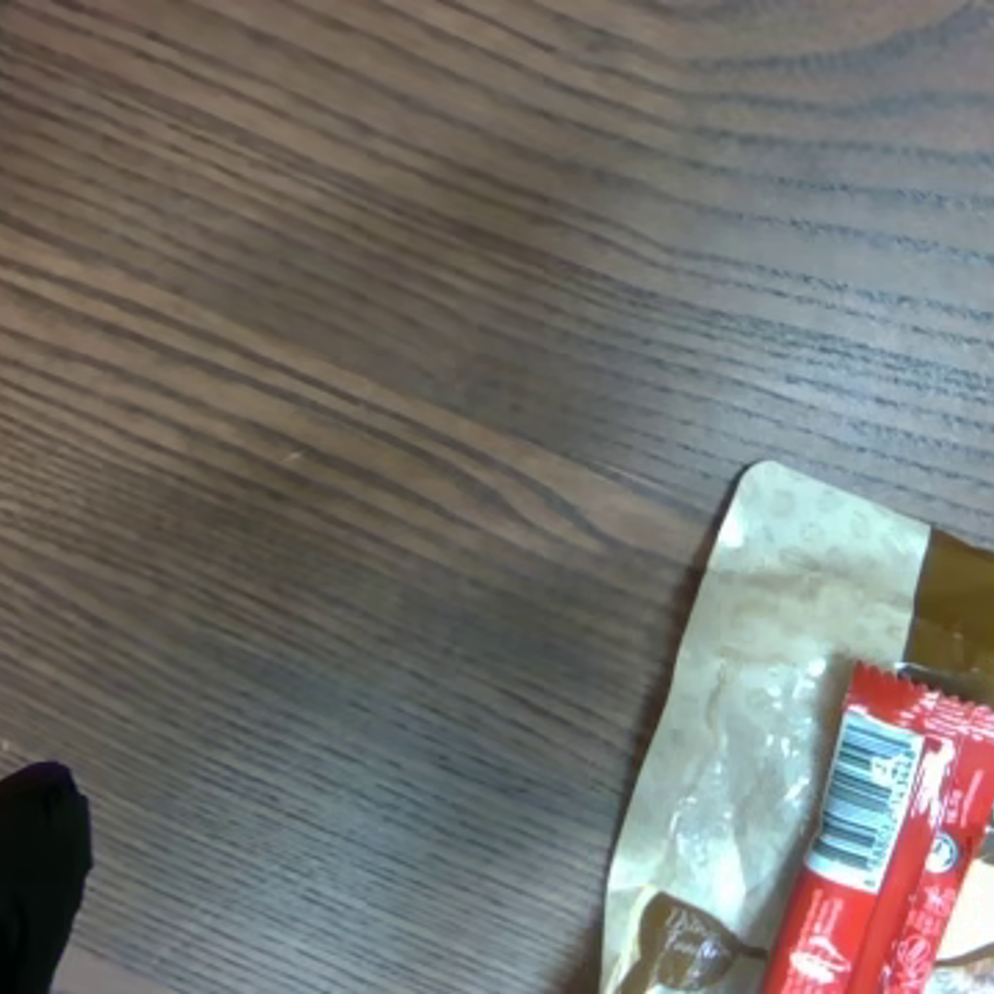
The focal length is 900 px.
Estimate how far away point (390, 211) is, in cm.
19.7
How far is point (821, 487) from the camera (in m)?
0.198
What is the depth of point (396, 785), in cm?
21.2
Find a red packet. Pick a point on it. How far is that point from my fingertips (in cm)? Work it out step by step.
Where the fingertips would meet: pixel (539, 816), depth ≈ 9.5 cm
Red packet: pixel (926, 749), depth ≈ 17.1 cm
Ahead = object depth - fingertip depth = 17.1 - 9.5 = 7.6 cm
Right of the fingertips ≈ 7.3 cm
Down from the fingertips ≈ 1.4 cm
Distance = sqrt(ahead^2 + right^2 + down^2) = sqrt(7.6^2 + 7.3^2 + 1.4^2) = 10.6 cm
